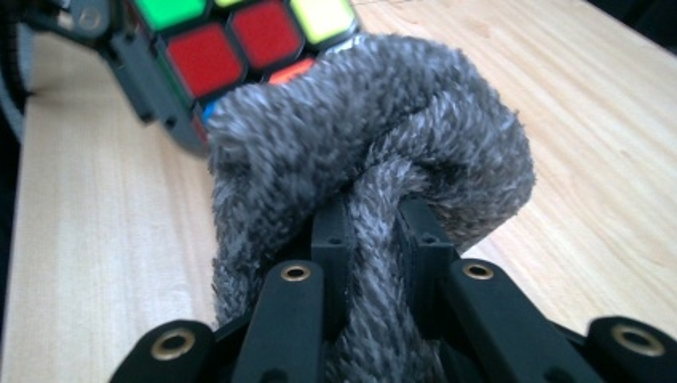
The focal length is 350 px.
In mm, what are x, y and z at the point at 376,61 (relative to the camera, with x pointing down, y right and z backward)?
(-33, 10, -87)

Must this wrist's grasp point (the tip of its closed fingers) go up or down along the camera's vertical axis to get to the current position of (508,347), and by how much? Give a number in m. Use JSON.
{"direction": "down", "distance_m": 0.016}

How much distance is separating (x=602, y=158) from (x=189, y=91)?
0.30 meters

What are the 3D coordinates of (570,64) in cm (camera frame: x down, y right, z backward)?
(-12.8, 23.5, -34.8)

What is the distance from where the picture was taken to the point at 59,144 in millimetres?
234

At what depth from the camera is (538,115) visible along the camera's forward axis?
29.5cm

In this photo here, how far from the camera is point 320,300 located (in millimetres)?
62

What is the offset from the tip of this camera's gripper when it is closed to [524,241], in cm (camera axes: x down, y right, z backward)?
(2.6, 11.0, -10.8)

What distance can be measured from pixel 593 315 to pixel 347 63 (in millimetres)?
207

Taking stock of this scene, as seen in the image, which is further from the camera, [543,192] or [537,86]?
[537,86]

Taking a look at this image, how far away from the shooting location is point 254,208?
81mm

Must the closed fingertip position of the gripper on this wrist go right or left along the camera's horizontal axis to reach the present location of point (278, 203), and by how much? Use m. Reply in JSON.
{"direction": "left", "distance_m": 0.023}

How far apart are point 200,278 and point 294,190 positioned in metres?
0.13

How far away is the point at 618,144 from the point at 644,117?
0.183 feet

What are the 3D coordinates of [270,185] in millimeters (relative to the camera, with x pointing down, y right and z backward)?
(-1, -15, -80)

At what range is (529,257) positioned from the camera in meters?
0.21

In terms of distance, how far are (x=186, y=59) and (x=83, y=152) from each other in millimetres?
178

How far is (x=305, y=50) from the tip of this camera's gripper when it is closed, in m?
0.06

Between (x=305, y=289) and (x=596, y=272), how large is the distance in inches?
8.78

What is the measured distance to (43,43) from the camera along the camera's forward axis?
0.969 feet

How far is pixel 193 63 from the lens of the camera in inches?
4.20

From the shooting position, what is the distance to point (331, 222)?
8.2 centimetres

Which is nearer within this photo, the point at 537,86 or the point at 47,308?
the point at 47,308

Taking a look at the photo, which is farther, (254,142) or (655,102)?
(655,102)

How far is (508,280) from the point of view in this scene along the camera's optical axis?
67mm

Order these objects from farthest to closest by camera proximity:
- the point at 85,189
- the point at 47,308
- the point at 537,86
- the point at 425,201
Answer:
the point at 537,86 > the point at 85,189 > the point at 47,308 > the point at 425,201

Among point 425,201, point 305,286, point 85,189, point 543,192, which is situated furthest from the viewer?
point 543,192
